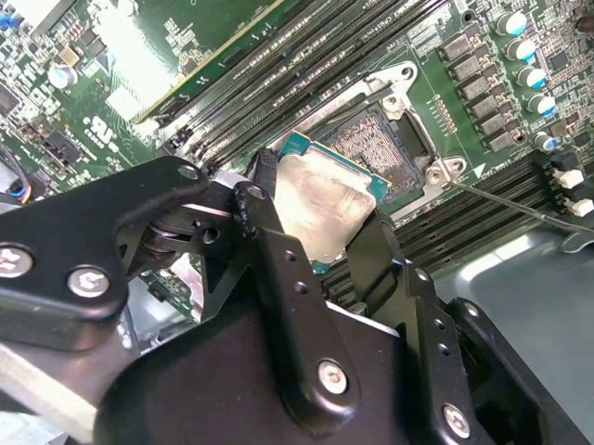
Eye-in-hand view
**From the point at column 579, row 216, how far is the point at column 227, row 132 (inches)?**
7.2 in

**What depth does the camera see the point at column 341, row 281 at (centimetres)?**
22.5 cm

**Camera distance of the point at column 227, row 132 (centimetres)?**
17.9 cm

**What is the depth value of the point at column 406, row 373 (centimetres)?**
8.1 cm

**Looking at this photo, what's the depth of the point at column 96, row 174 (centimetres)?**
19.3 cm

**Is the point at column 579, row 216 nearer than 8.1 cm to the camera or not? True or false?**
false

